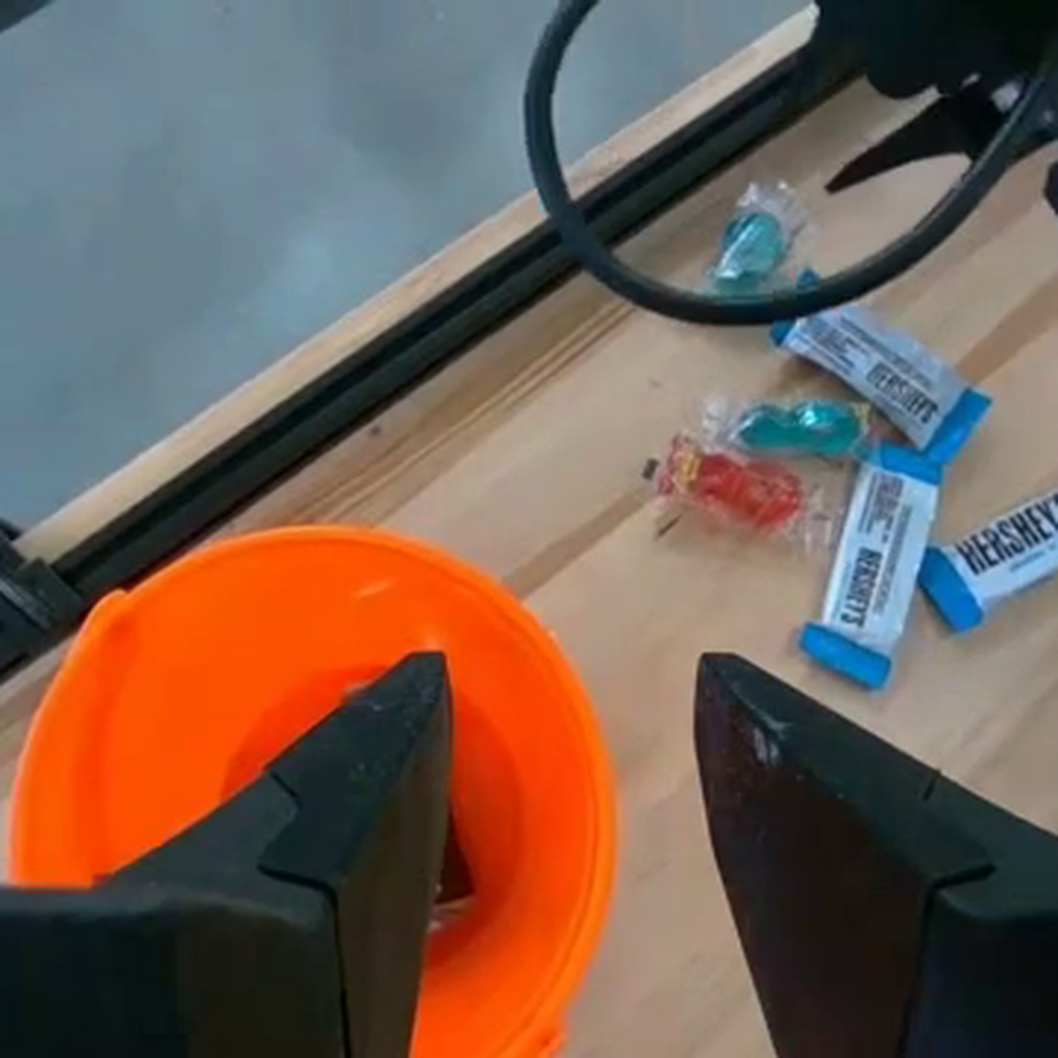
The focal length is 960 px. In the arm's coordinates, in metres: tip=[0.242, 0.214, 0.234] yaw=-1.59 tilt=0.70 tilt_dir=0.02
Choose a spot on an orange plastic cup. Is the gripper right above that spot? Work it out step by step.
Orange plastic cup: at (218, 656)
Where the gripper would land: (556, 801)
Offset right in the image ≈ -0.094 m
Offset up in the image ≈ 0.040 m
Image right, in the arm's axes = (cos(yaw), sin(yaw)) = (cos(-1.59), sin(-1.59)) = (-0.019, -1.000)
Image up, in the arm's axes = (-sin(yaw), cos(yaw)) = (1.000, -0.019)
Move = offset right × image right + offset up × image up = -0.094 × (-0.019, -1.000) + 0.040 × (1.000, -0.019) = (0.042, 0.093) m
Goal = tip + move = (0.242, 0.214) + (0.042, 0.093) = (0.284, 0.307) m
Distance to move = √(0.042² + 0.093²) = 0.102 m
Lined up (within 0.02 m)? 0.102 ≥ 0.02, so no
